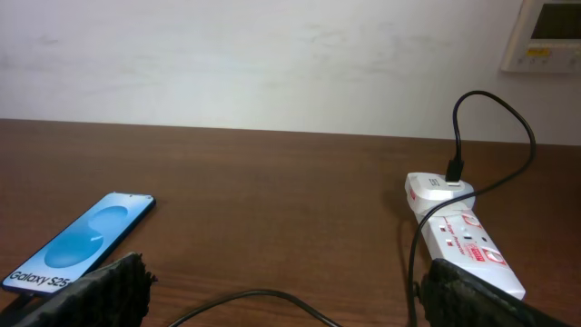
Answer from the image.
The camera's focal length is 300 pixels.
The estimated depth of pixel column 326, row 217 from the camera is 38.2 centimeters.
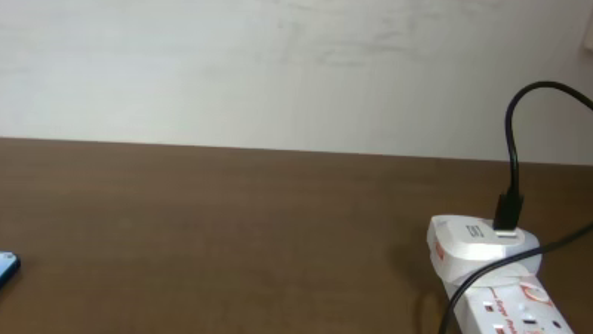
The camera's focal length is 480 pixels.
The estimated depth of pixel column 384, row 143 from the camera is 62.8 centimeters.
